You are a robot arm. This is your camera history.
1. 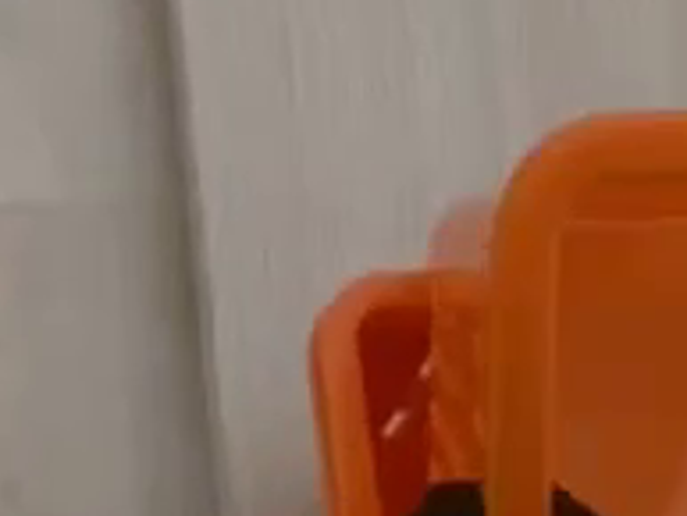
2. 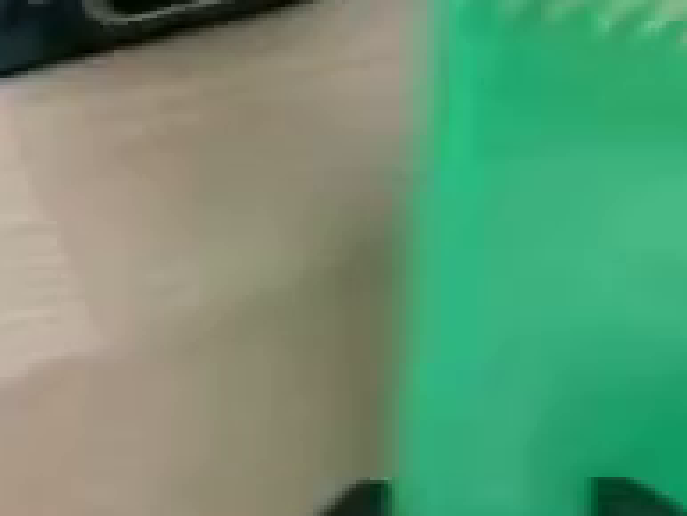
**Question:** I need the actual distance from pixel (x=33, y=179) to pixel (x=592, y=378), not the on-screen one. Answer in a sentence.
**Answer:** From pixel (x=33, y=179) to pixel (x=592, y=378) it is 8.8 cm.

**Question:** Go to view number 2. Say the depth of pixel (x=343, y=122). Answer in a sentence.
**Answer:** Pixel (x=343, y=122) is at a depth of 19.4 cm.

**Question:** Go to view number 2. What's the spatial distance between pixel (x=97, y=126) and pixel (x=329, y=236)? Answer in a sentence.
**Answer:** Pixel (x=329, y=236) lies at a distance from pixel (x=97, y=126) of about 4.0 cm.

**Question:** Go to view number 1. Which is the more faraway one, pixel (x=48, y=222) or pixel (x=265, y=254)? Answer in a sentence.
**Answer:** Of pixel (x=48, y=222) and pixel (x=265, y=254), the one sitting further away is pixel (x=48, y=222).

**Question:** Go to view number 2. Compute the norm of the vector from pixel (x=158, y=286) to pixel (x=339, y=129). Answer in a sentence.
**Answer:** Going straight from pixel (x=158, y=286) to pixel (x=339, y=129) covers 4.3 cm.

